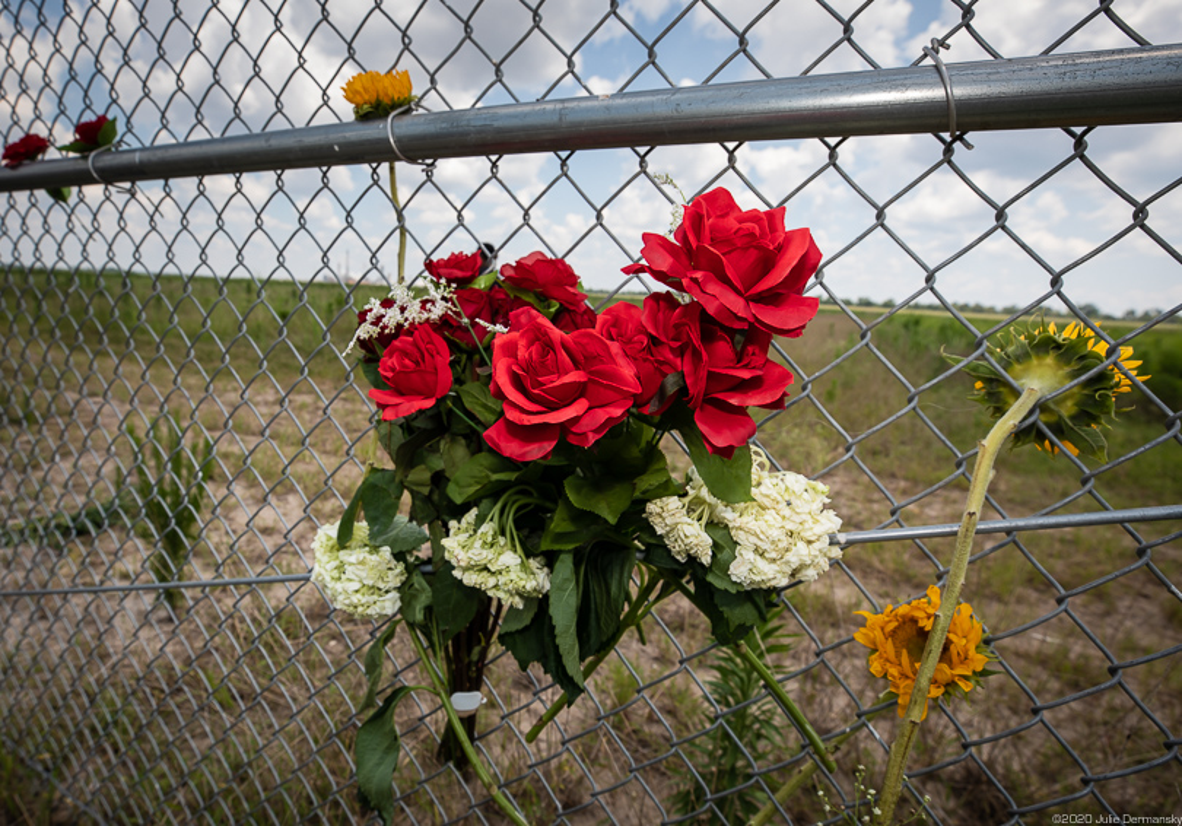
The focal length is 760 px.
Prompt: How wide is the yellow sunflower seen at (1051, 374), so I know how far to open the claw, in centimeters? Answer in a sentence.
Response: Measured across, the yellow sunflower seen at (1051, 374) comes to 10.8 cm.

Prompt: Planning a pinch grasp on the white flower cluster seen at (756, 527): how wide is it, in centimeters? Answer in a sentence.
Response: The white flower cluster seen at (756, 527) is roughly 12.4 cm across.

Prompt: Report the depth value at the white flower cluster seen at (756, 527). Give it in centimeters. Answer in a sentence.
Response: Seen from the camera, the white flower cluster seen at (756, 527) lies at a depth of 48.1 cm.

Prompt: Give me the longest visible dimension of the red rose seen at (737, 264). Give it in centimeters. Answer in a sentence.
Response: The longest measurement of the red rose seen at (737, 264) is around 10.4 cm.

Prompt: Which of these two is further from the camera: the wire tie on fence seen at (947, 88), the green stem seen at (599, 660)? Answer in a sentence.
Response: Of the two, the wire tie on fence seen at (947, 88) and the green stem seen at (599, 660), the farther is the green stem.

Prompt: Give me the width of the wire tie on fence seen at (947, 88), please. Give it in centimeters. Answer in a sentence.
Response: The width across the wire tie on fence seen at (947, 88) works out to 0.4 cm.

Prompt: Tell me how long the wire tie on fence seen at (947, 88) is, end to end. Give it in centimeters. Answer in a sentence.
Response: Physically, the wire tie on fence seen at (947, 88) is about 7.5 cm in length.

